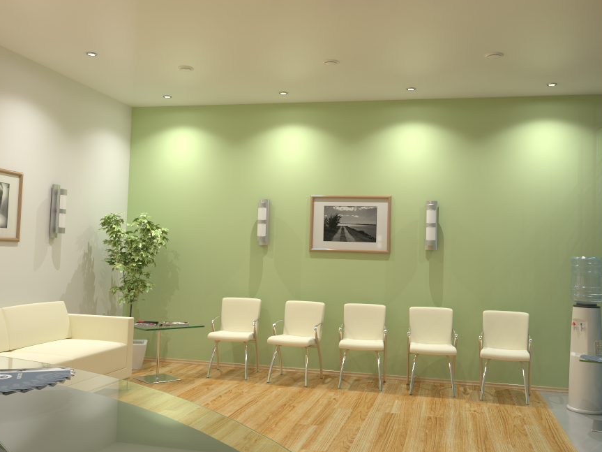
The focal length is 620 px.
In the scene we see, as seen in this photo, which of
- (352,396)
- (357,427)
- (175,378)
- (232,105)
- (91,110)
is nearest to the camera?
(357,427)

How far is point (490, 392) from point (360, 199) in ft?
8.67

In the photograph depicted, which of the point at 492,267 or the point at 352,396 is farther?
the point at 492,267

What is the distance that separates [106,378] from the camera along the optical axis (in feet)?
5.01

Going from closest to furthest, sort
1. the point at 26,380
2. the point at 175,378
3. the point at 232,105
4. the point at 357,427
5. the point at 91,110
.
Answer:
the point at 26,380 < the point at 357,427 < the point at 175,378 < the point at 91,110 < the point at 232,105

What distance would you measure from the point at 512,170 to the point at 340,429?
12.1 feet

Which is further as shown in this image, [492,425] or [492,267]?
[492,267]

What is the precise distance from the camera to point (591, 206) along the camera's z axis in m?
6.91

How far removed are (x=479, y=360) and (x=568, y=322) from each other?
3.70 feet

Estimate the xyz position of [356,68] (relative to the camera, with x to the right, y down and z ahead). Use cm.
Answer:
(57, -161, 627)

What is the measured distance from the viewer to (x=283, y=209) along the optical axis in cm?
777

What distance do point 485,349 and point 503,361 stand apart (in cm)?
71

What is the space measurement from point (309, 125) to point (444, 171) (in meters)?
1.77

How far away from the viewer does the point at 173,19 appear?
16.8ft

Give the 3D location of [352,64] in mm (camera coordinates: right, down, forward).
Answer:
(516, -1611, 6155)

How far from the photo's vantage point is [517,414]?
5853mm

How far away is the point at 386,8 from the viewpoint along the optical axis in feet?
15.5

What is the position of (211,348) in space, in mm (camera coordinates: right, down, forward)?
(-1145, 1561, 7907)

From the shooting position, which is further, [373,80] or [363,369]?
[363,369]

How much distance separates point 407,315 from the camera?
7338mm

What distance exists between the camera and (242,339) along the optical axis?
7.05 m

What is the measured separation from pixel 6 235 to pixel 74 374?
5.08 m

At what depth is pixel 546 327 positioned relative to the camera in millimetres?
6962
